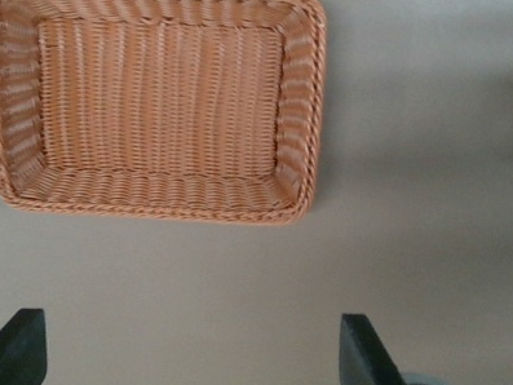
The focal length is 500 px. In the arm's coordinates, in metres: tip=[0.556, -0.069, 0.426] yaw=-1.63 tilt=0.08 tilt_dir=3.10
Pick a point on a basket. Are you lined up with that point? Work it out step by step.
Basket: at (147, 97)
Going straight down, the gripper lands at: (215, 142)
Error right in the picture ≈ -0.076 m
Error up in the picture ≈ 0.054 m
Picture right, in the arm's axes = (cos(yaw), sin(yaw)) = (cos(-1.63), sin(-1.63)) = (-0.059, -0.998)
Picture up, in the arm's axes = (-sin(yaw), cos(yaw)) = (0.998, -0.059)
Move = error right × picture right + error up × picture up = -0.076 × (-0.059, -0.998) + 0.054 × (0.998, -0.059) = (0.058, 0.073) m
Target = tip + move = (0.556, -0.069) + (0.058, 0.073) = (0.614, 0.004) m
Distance to move = √(0.058² + 0.073²) = 0.093 m
Lined up (within 0.02 m)? 0.093 ≥ 0.02, so no
